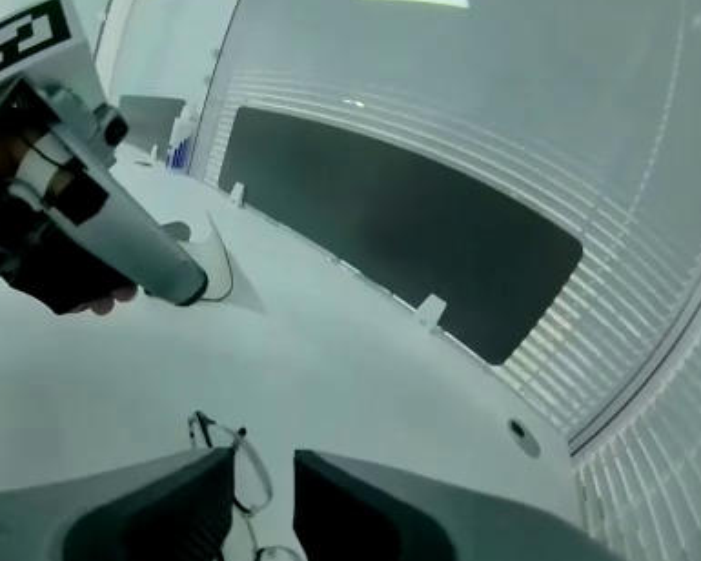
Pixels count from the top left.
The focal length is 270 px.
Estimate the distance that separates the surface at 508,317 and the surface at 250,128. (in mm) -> It's about 710 mm.
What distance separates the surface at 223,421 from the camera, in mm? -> Its depth is about 190 mm.
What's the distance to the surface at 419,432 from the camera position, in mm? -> 285 mm or so.
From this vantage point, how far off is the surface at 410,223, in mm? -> The surface at 410,223 sits about 513 mm away.
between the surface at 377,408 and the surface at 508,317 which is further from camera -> That would be the surface at 508,317.
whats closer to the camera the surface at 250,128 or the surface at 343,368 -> The surface at 343,368.
